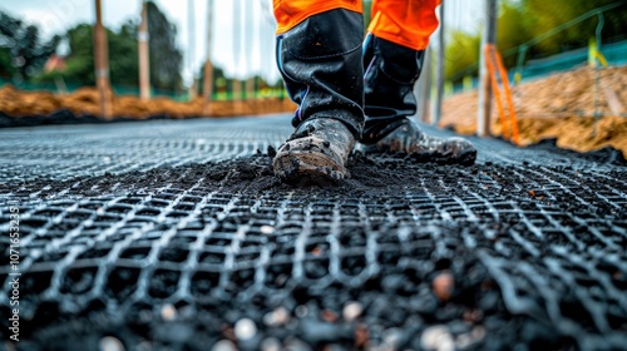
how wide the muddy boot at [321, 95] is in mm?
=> 126
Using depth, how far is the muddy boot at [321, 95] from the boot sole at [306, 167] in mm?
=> 147
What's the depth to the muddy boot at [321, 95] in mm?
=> 906
